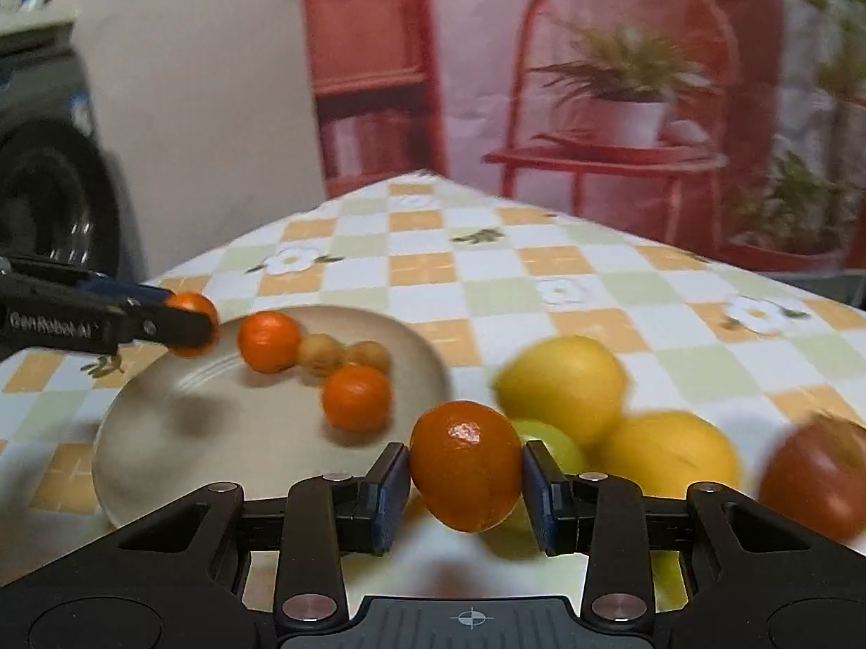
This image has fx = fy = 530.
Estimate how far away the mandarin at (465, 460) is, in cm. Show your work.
Real size: about 3.6 cm
Edges: (465, 400), (465, 531)
Size in pixels = 531 - 400 = 131 px
Depth = focal length * real size / size in pixels = 530 * 3.6 / 131 = 14.6 cm
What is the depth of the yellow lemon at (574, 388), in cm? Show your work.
Real size: about 5.6 cm
Edges: (512, 361), (622, 409)
Size in pixels = sqrt((622 - 512)^2 + (409 - 361)^2) = 120 px
Depth = focal length * real size / size in pixels = 530 * 5.6 / 120 = 24.7 cm
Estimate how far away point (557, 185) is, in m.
0.90
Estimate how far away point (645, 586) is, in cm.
6.2
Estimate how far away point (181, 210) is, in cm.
115.8
